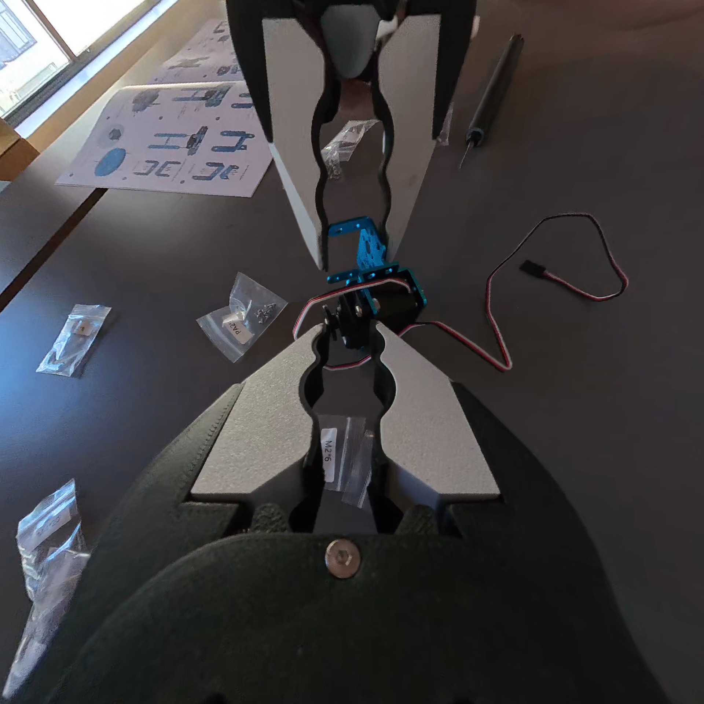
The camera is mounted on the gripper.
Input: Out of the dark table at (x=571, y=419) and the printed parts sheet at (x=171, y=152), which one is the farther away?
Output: The printed parts sheet
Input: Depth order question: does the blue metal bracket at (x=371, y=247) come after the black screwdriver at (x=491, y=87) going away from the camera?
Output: No
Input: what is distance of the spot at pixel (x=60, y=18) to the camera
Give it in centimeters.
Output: 251.0 cm
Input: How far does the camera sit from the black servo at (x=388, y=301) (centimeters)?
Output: 15.6 cm
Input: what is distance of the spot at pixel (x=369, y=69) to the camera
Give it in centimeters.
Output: 14.8 cm
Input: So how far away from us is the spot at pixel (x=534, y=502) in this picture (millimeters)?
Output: 62 mm
